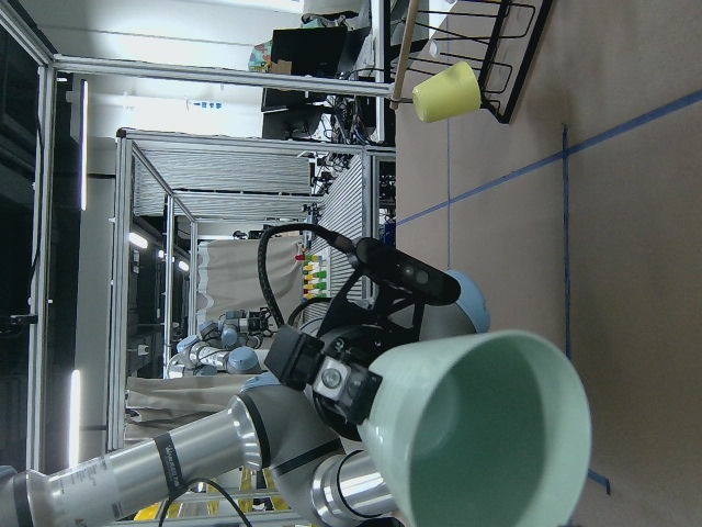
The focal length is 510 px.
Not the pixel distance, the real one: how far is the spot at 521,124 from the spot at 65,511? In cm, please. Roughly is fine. 76 centimeters
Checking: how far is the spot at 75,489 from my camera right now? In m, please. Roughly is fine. 0.51 meters
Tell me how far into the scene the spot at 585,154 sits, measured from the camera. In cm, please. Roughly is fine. 62 centimeters
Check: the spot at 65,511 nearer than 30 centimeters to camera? No
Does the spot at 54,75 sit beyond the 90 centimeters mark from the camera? Yes
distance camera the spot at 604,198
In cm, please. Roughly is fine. 59 centimeters
